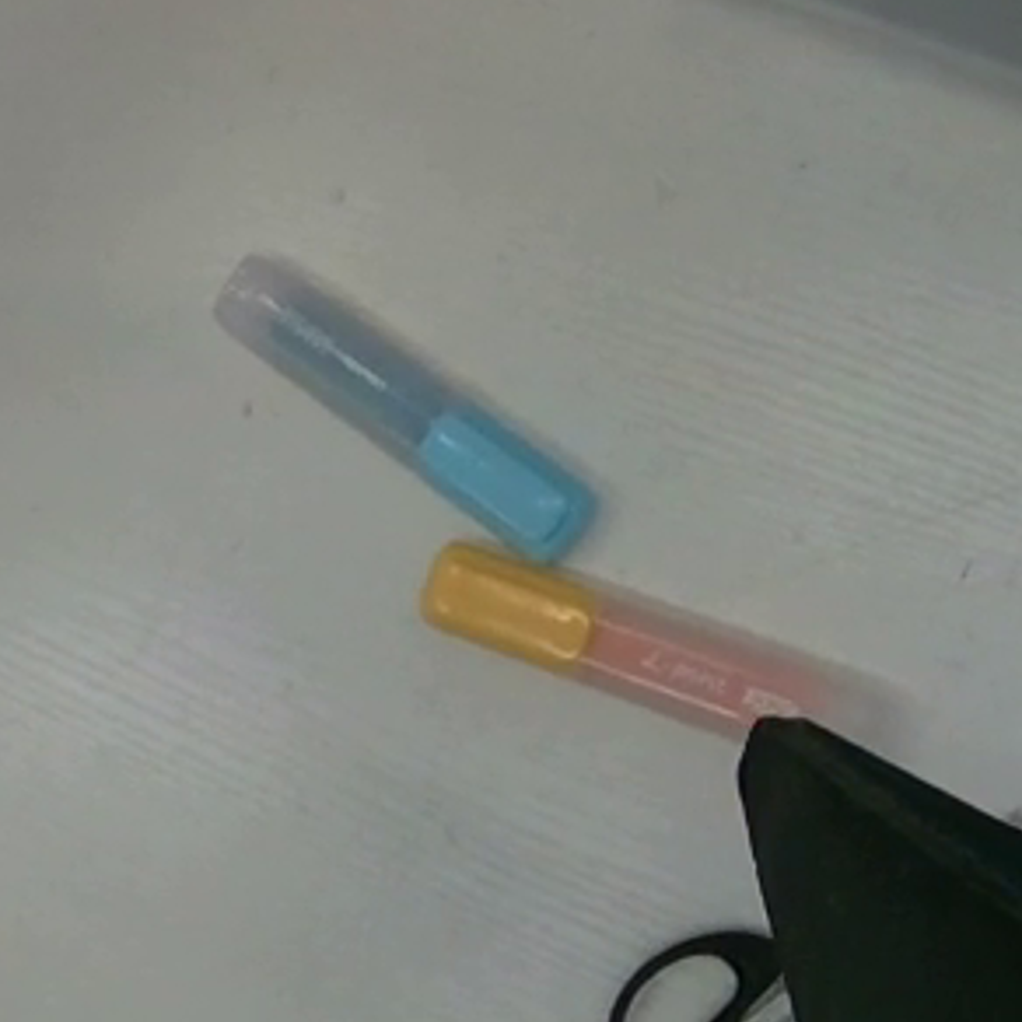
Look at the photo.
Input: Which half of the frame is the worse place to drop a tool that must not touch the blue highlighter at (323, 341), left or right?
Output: Left
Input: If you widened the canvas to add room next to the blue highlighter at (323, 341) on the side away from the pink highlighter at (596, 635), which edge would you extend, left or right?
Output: Left
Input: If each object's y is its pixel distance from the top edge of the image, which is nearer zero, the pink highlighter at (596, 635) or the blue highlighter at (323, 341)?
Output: The blue highlighter
